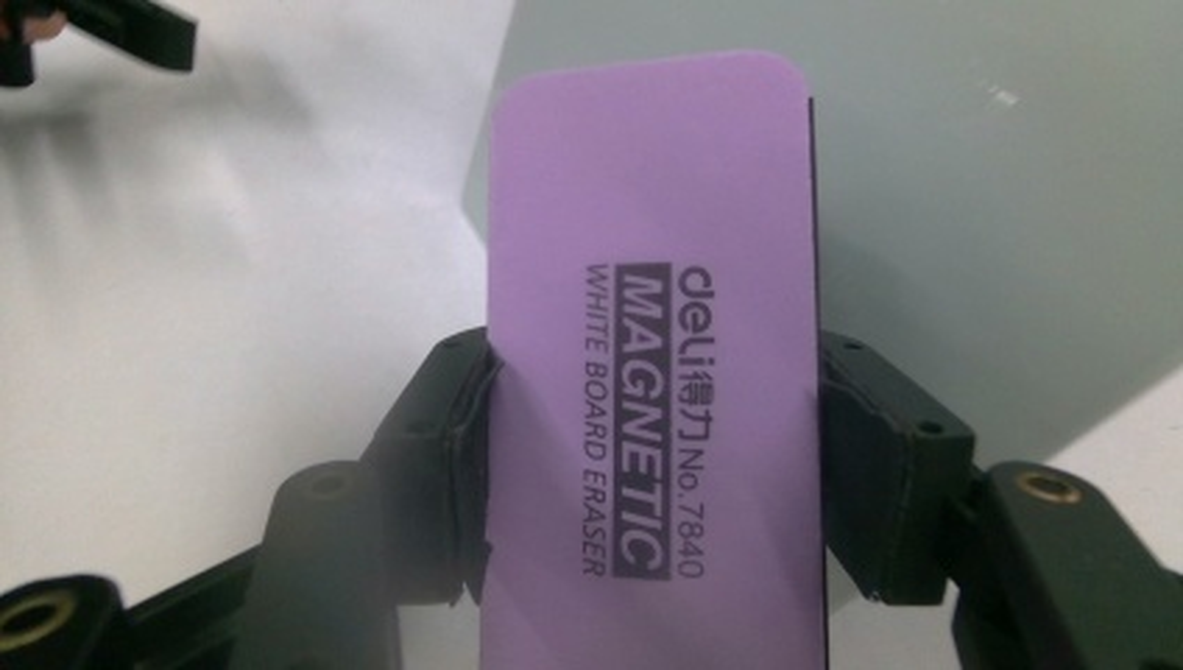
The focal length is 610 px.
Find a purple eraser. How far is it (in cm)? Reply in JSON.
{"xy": [654, 576], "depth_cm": 7.5}
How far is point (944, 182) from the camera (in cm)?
11.2
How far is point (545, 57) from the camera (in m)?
0.209
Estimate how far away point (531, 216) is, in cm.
8.6
